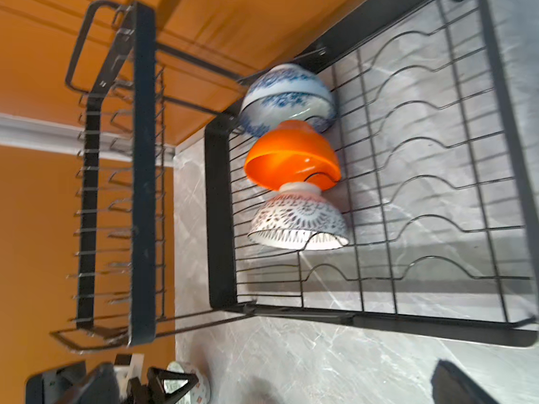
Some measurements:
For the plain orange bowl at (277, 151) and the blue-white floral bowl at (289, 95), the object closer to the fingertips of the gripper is the plain orange bowl.
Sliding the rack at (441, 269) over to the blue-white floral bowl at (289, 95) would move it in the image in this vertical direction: up.
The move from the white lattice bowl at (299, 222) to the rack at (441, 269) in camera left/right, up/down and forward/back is 135 millimetres to the right, 42 millimetres down and 4 millimetres back.
